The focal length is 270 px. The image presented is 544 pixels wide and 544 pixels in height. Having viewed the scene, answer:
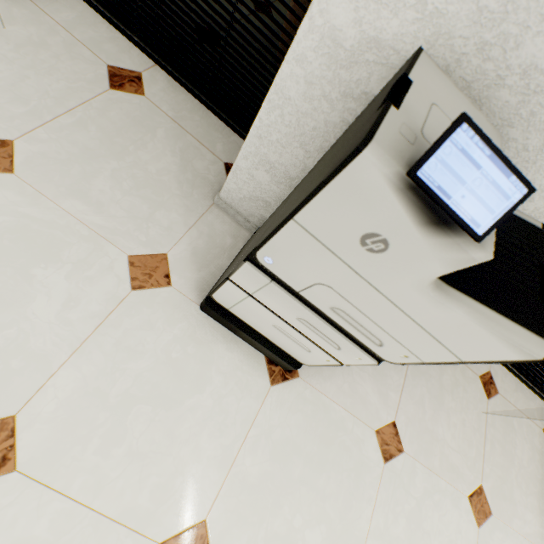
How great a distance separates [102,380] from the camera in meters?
1.00

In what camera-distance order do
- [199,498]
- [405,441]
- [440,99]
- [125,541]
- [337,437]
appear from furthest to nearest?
1. [405,441]
2. [337,437]
3. [199,498]
4. [125,541]
5. [440,99]

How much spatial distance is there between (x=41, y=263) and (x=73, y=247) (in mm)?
120

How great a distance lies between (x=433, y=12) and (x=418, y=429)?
183 centimetres

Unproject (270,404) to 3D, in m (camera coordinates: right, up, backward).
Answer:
(-0.01, -0.60, -1.24)

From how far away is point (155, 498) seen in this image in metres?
0.97

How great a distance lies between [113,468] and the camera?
3.09 feet

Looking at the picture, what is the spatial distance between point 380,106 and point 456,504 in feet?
6.81

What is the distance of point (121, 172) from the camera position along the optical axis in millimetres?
1273

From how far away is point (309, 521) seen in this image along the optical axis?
1163 mm

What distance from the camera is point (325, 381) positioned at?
1399 mm

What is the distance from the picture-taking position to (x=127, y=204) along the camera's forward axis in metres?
1.24

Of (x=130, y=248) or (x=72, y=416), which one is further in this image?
(x=130, y=248)

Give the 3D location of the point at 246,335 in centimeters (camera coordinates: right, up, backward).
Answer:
(-11, -28, -119)

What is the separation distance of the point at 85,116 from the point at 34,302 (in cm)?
89

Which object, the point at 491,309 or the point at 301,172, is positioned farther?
the point at 301,172

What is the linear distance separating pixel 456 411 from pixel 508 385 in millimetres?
688

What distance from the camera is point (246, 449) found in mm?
1142

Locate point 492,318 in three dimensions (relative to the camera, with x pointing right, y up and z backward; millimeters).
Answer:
(413, -87, -510)

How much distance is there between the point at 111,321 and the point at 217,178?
0.89 metres

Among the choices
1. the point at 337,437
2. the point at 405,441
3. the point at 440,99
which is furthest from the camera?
the point at 405,441

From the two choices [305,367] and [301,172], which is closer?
[301,172]

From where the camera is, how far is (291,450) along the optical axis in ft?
4.00
